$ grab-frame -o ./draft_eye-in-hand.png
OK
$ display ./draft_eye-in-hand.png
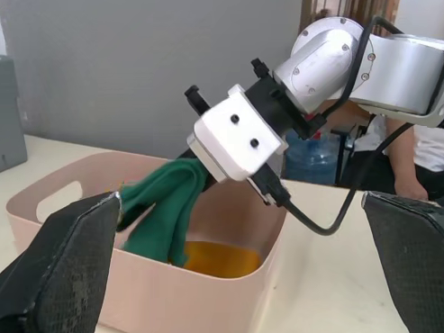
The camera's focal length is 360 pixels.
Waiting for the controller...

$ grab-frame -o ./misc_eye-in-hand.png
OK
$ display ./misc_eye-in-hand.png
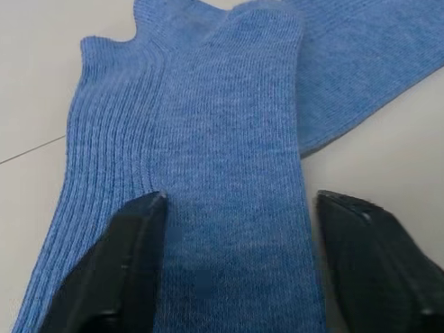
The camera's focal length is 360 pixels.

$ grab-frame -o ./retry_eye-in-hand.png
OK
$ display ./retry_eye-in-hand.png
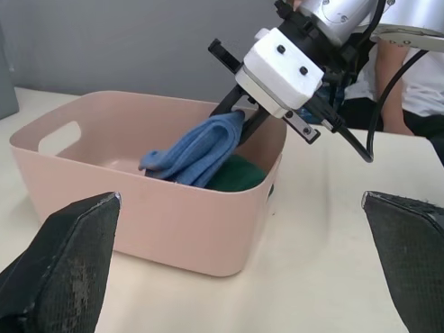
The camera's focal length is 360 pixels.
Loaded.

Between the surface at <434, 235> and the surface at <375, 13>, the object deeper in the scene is the surface at <375, 13>.
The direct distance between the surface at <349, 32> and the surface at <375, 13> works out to 1 inch.
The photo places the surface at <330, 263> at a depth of 13 inches.
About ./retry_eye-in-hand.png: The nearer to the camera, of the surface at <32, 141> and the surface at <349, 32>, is the surface at <349, 32>.
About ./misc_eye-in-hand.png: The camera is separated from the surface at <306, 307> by 3 inches.
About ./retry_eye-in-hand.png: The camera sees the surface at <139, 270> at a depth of 12 inches.
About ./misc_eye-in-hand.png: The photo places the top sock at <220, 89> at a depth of 4 inches.
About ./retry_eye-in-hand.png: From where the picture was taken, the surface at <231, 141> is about 11 inches away.
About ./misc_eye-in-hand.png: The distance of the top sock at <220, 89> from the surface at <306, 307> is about 3 inches.
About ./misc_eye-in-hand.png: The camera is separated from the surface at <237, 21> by 5 inches.
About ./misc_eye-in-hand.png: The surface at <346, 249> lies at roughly 3 inches from the camera.
